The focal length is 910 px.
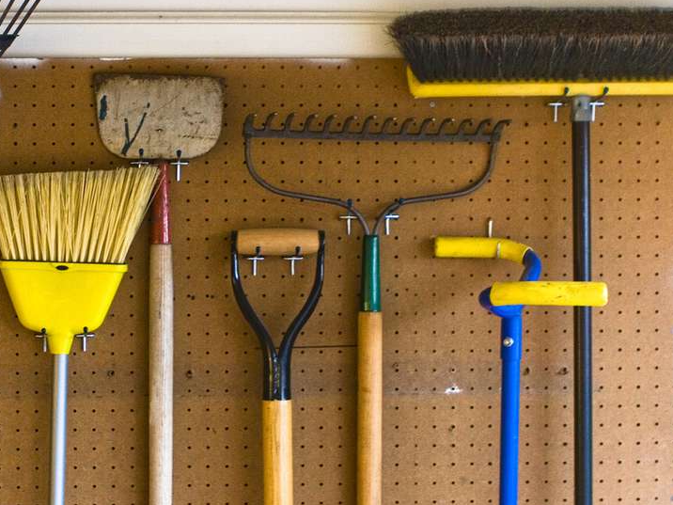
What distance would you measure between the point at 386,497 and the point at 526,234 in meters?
0.51

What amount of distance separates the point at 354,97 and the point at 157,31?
1.16 feet

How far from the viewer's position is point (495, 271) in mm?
1607

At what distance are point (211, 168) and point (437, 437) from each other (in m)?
0.60

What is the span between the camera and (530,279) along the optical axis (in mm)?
1491

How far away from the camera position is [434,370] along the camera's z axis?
1.59m

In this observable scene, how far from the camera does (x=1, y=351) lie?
58.8 inches

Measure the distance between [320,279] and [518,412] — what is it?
0.39m

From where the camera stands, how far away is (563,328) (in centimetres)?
163

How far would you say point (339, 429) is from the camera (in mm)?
1573

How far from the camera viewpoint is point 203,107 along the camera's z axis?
149 centimetres

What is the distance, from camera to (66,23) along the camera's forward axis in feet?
4.92

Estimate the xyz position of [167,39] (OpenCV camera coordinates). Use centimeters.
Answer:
(-29, -36, 153)

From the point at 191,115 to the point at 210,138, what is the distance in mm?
50

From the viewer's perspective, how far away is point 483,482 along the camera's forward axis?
1611mm

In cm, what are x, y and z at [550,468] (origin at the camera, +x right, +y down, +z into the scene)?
(36, 37, 163)

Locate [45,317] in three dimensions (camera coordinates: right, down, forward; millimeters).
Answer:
(-475, 106, 1449)

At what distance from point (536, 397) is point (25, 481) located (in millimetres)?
881
